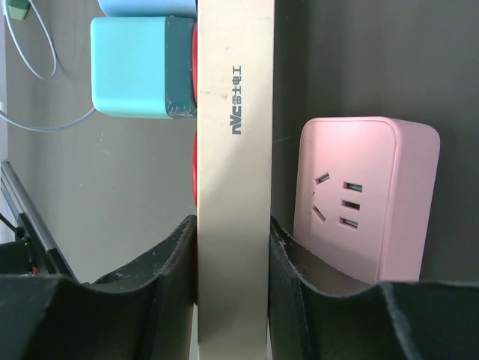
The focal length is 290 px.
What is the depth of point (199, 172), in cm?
11.2
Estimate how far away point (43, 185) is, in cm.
47.5
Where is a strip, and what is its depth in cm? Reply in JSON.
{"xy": [233, 135], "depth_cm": 11.0}
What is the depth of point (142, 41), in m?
0.12
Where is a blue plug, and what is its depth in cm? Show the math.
Location: (135, 70)
Edge pixels: (142, 17), (143, 117)
Apparent size = √((143 − 142)² + (117 − 17)²) = 100 px
Real size ≈ 4.2 cm
Depth = focal length × real size / apparent size = 290 × 4.2 / 100 = 12.2 cm
